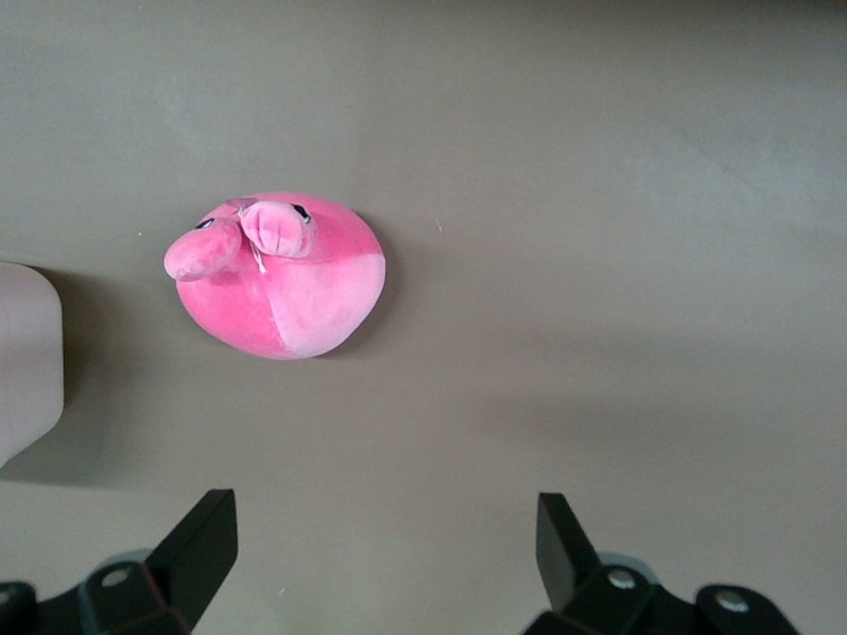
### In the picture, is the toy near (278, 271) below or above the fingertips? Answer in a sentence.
In the picture, the toy near (278, 271) is above the fingertips.

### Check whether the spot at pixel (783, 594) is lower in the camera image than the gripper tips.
Yes.

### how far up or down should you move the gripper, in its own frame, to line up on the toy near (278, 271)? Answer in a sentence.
It's 6.9cm up.

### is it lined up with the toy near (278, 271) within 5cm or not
No

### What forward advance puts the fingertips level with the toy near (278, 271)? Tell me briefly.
About 25.4cm.

